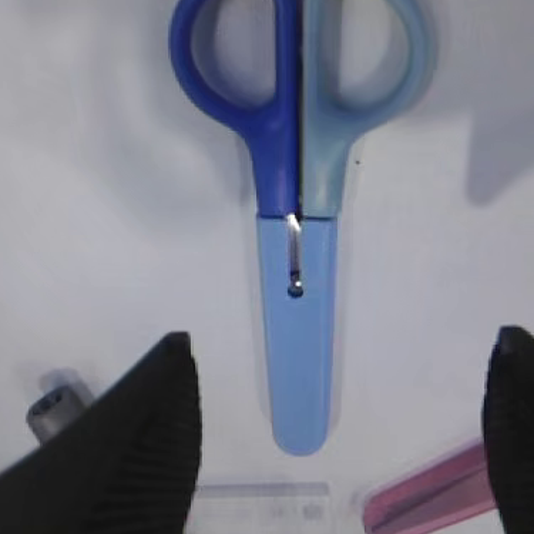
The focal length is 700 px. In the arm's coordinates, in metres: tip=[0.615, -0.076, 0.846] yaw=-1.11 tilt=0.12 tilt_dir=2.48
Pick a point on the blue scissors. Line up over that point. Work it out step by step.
Blue scissors: pixel (296, 173)
Where the gripper would land: (356, 219)
Offset right in the picture ~ -0.013 m
Offset up in the picture ~ 0.013 m
Picture right, in the arm's axes = (cos(yaw), sin(yaw)) = (cos(-1.11), sin(-1.11)) = (0.445, -0.896)
Picture up, in the arm's axes = (-sin(yaw), cos(yaw)) = (0.896, 0.445)
Move = offset right * picture right + offset up * picture up = -0.013 * (0.445, -0.896) + 0.013 * (0.896, 0.445) = (0.006, 0.017) m
Target = tip + move = (0.615, -0.076) + (0.006, 0.017) = (0.621, -0.059) m
Distance to move = sqrt(0.006**2 + 0.017**2) = 0.018 m
Lined up before the move (within 0.02 m)? 0.018 < 0.02, so yes
